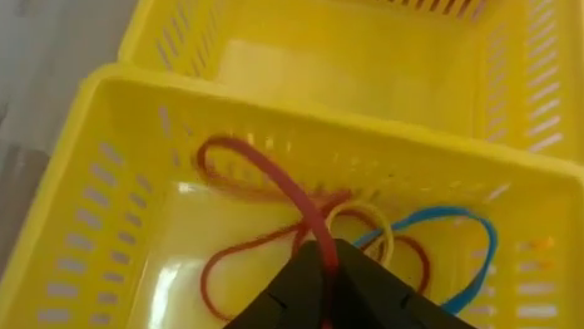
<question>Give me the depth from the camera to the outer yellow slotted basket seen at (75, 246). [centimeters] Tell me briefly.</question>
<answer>Approximately 11.3 cm.</answer>
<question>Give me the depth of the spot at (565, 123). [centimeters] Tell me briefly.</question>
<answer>Approximately 13.8 cm.</answer>
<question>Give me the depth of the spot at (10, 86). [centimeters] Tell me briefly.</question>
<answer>Approximately 17.9 cm.</answer>
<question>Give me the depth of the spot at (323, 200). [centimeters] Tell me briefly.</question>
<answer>Approximately 15.7 cm.</answer>
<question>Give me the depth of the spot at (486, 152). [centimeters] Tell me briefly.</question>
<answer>Approximately 11.9 cm.</answer>
